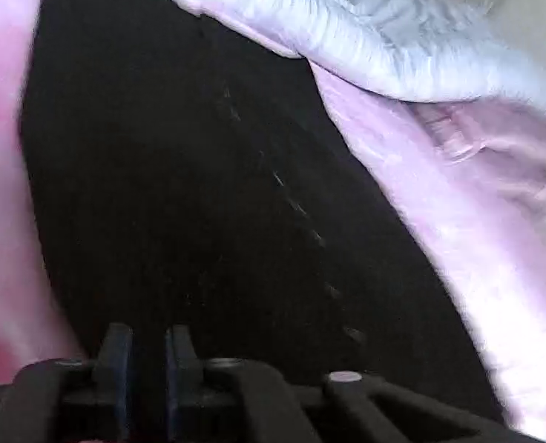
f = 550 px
Q: So which is further, the surface at (385, 310) or the surface at (297, 169)?
1: the surface at (297, 169) 2: the surface at (385, 310)
A: 1
Q: Tell me the distance from the viewpoint to the surface at (206, 118).
1: 42 centimetres 2: 12 centimetres 3: 79 centimetres 4: 23 centimetres
A: 1
Q: what is distance of the surface at (38, 79) to the camera
1: 101 centimetres 2: 55 centimetres 3: 17 centimetres 4: 30 centimetres
A: 4
Q: Who is nearer to the camera, the surface at (524, 13) or the surface at (214, 259)?
1: the surface at (214, 259) 2: the surface at (524, 13)
A: 1
Q: Measure the surface at (524, 13) to the surface at (297, 169), straight line.
1: 182 centimetres 2: 339 centimetres
A: 1
Q: how far is the surface at (413, 64) from the surface at (38, 79) in real life
1: 92 centimetres 2: 35 centimetres 3: 151 centimetres 4: 57 centimetres
A: 1
Q: I need to know if the surface at (413, 64) is closer than 50 centimetres to the camera.
1: No 2: Yes
A: 1
Q: Taking depth into account, what's the distance between the surface at (214, 259) and the surface at (385, 310)?
1: 16 centimetres 2: 7 centimetres 3: 33 centimetres 4: 72 centimetres
A: 1
